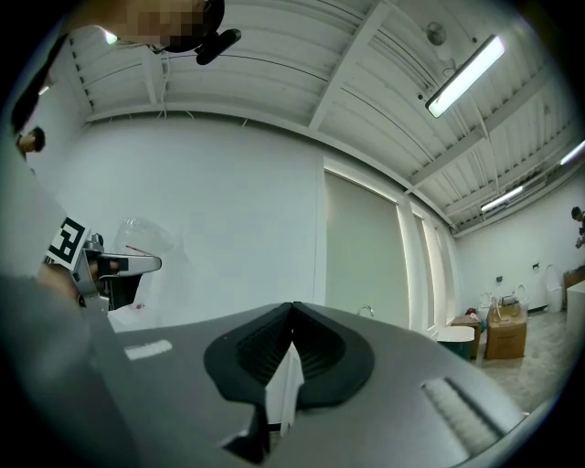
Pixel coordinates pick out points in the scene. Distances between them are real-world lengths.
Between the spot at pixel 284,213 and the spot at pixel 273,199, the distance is 140 mm.
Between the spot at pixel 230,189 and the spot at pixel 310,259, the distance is 777 mm.
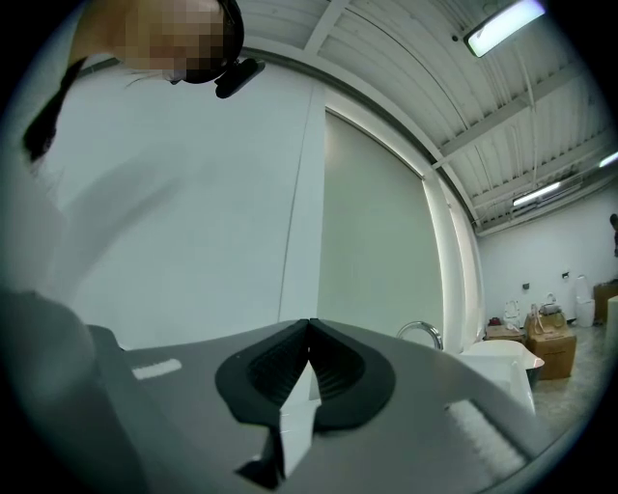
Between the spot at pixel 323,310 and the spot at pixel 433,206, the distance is 1819 mm.
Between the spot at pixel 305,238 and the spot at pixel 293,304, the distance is 166 mm.
